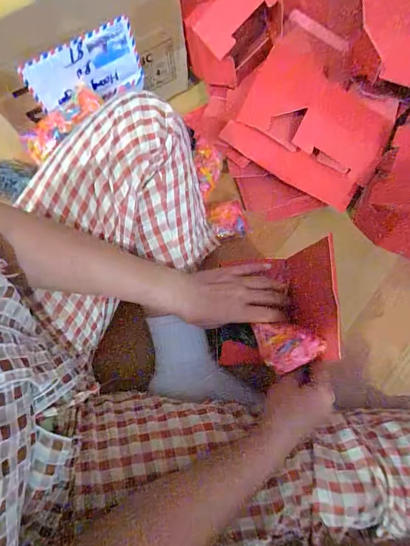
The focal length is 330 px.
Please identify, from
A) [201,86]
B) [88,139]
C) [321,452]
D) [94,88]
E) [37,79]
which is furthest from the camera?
[201,86]

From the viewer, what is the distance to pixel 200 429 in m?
0.38

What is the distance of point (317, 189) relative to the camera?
0.56 meters

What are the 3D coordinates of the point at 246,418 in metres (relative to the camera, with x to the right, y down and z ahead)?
(0.051, 0.177, 0.395)

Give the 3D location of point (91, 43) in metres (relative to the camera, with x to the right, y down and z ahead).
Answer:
(-0.167, -0.339, 0.491)

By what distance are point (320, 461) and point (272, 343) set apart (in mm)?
138

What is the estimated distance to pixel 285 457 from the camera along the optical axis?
1.159ft

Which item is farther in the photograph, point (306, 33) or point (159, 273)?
point (306, 33)

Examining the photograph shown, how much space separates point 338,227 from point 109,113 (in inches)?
15.59

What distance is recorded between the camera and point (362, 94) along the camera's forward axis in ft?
1.83

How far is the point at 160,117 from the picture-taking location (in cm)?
42.5

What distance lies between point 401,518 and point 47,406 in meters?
0.40

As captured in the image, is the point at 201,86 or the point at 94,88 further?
the point at 201,86

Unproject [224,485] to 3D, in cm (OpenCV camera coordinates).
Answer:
(2.0, 22.1, 33.7)

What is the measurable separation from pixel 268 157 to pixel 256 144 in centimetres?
3.0

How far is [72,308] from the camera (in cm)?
41.8

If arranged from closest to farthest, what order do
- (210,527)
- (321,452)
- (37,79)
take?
(210,527), (321,452), (37,79)

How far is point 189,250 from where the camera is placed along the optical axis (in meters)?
0.45

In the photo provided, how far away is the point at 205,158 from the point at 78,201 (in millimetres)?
251

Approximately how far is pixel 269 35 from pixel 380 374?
22.96 inches

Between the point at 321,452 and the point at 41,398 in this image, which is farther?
the point at 321,452

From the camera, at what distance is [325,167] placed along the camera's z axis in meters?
0.55

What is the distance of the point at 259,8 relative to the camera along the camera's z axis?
1.762ft
